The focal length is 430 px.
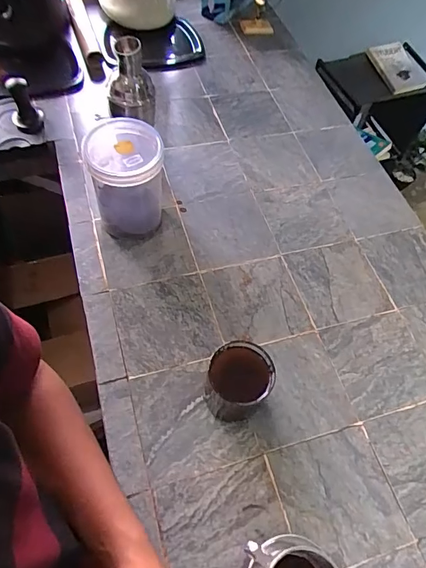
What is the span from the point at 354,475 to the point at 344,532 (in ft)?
0.23

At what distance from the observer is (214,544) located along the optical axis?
0.51 meters

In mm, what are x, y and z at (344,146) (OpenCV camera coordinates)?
(289, -302, 941)

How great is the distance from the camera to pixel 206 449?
567mm

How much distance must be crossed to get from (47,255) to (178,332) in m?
0.71

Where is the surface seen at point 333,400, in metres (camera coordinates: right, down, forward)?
(0.174, 0.169, 0.620)

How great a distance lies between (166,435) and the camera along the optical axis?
571mm

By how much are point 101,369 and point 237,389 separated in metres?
0.21

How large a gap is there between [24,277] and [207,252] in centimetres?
66.1

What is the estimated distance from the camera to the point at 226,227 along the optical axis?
2.529 ft

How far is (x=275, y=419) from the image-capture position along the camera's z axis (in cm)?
59.3

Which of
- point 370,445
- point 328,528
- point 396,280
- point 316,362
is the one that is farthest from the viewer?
point 396,280

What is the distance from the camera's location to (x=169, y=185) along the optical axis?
0.81m

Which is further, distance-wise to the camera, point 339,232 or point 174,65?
point 174,65

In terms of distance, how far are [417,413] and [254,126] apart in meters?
0.66

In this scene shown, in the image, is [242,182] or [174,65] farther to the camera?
[174,65]

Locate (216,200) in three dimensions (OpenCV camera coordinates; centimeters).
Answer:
(0.6, -15.9, 81.0)

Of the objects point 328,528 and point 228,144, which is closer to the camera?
point 328,528

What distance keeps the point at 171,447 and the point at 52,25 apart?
999 millimetres

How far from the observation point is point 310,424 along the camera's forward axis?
598mm

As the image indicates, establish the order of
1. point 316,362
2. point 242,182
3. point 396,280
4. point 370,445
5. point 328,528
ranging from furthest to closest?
point 242,182
point 396,280
point 316,362
point 370,445
point 328,528

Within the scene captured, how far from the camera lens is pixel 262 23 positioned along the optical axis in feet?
3.75

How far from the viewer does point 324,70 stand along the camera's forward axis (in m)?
1.52
